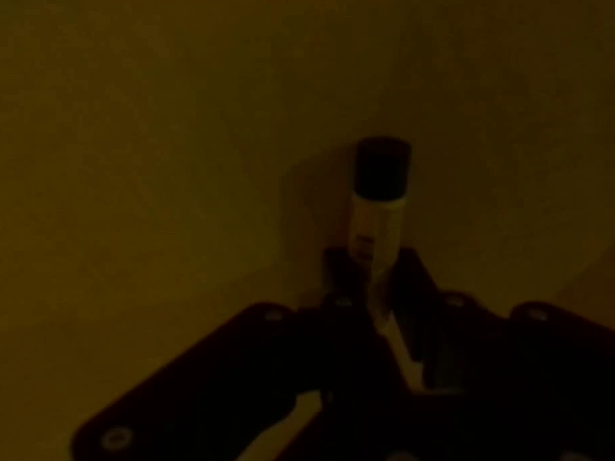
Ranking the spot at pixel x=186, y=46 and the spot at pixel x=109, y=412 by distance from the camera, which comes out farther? The spot at pixel x=186, y=46, by depth.
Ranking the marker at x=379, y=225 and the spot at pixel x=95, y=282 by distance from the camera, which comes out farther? The spot at pixel x=95, y=282, by depth.
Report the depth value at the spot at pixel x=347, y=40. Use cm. Somewhere near 14.5 cm.
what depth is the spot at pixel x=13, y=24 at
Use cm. Depth: 14.1 cm.
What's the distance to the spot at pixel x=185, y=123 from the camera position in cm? Roughly 15.5 cm.
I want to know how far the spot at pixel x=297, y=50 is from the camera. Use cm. Roughly 14.6 cm.
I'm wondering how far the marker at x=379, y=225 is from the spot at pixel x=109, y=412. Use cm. Straight line: 9.4 cm.
